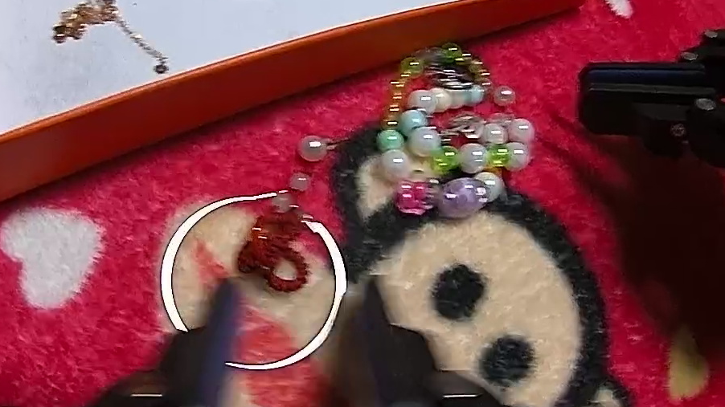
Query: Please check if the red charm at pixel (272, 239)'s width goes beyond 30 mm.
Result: No.
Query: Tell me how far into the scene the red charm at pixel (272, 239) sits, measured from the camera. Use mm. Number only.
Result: 133
